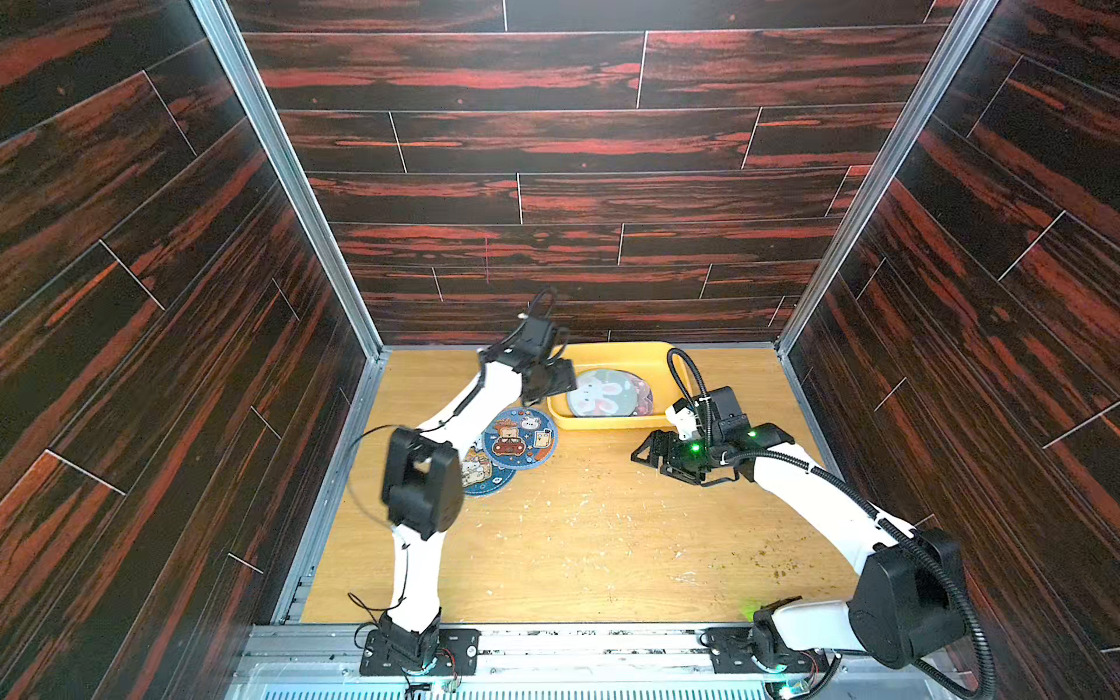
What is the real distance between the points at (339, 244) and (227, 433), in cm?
50.4
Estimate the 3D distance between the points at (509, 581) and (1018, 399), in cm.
86.5
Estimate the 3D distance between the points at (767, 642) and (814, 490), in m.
0.302
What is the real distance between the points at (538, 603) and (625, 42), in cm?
99.2
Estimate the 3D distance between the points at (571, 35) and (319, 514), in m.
1.054
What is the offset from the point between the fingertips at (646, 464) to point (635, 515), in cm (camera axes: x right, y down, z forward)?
-1.0, 12.1, 6.6
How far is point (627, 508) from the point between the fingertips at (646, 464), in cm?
14.2
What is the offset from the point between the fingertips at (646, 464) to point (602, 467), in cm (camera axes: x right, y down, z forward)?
-7.3, 3.1, 13.8
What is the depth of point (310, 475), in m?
0.951
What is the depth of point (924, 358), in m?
0.775
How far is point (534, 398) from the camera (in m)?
0.852
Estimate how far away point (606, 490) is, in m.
0.948
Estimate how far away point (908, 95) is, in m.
0.774
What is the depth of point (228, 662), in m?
0.719
